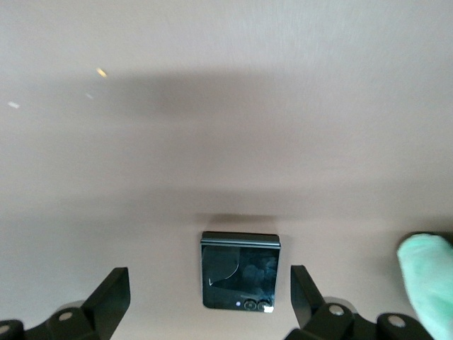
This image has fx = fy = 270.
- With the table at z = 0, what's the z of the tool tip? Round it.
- 8 centimetres
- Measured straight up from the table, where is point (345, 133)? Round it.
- 0 centimetres
